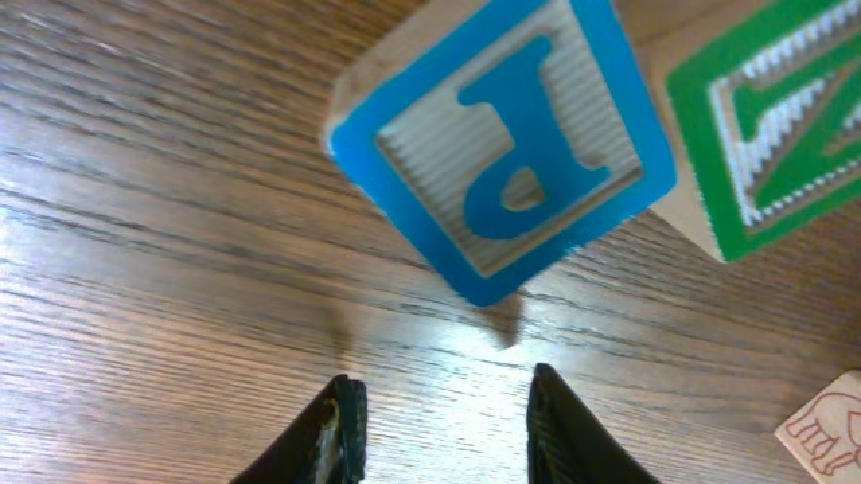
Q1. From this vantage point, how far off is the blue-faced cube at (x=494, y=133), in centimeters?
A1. 4.5 cm

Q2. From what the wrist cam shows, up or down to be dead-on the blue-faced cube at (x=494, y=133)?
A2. Up

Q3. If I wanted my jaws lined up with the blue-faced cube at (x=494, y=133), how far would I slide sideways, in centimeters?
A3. 0.8 cm to the right

